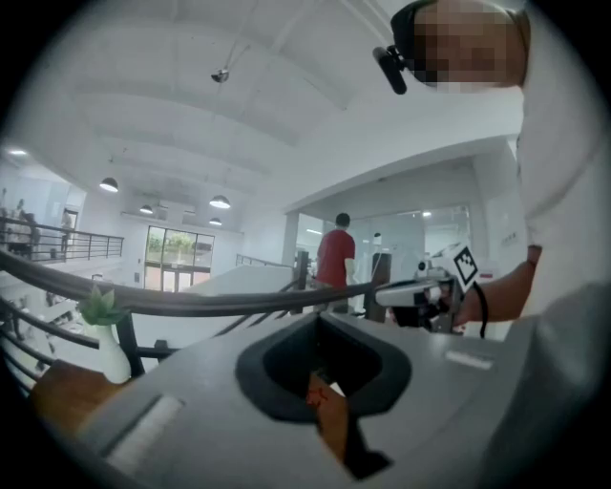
From this vantage point, how far off is the surface at (x=246, y=138)?
(A) 2.90 metres
(B) 2.05 metres
(C) 4.10 metres
(D) 5.79 metres
=> (A) 2.90 metres
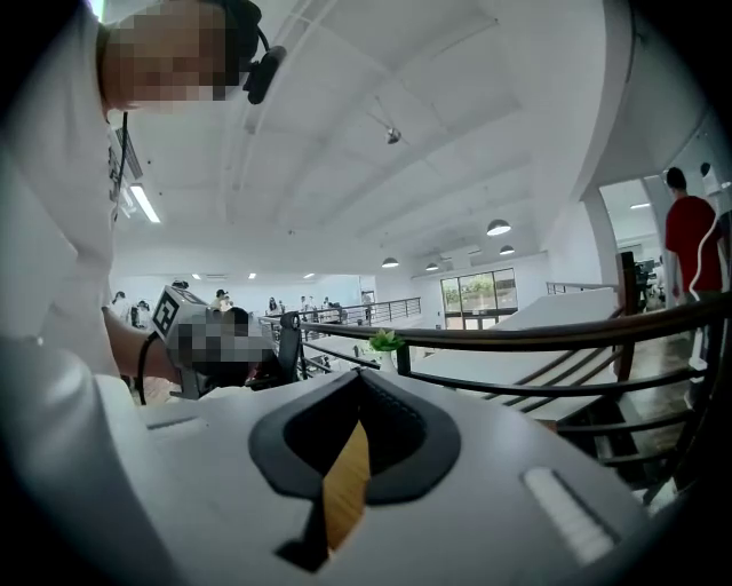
From this vantage point, how far off is the surface at (x=384, y=232)?
(A) 12.86 metres
(B) 6.22 metres
=> (B) 6.22 metres
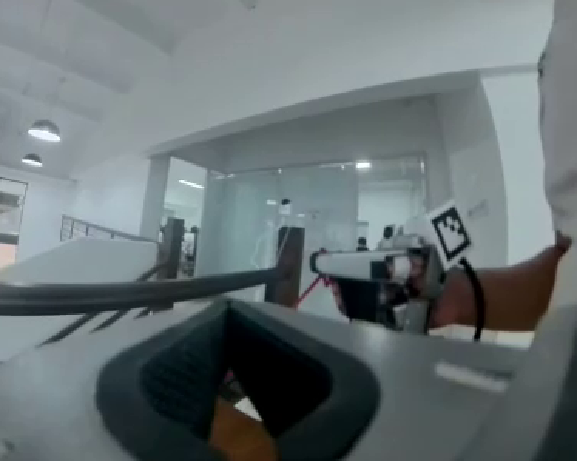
From this vantage point, how far off is the surface at (x=80, y=54)?
(A) 3.56 metres
(B) 2.09 metres
(C) 1.22 metres
=> (B) 2.09 metres
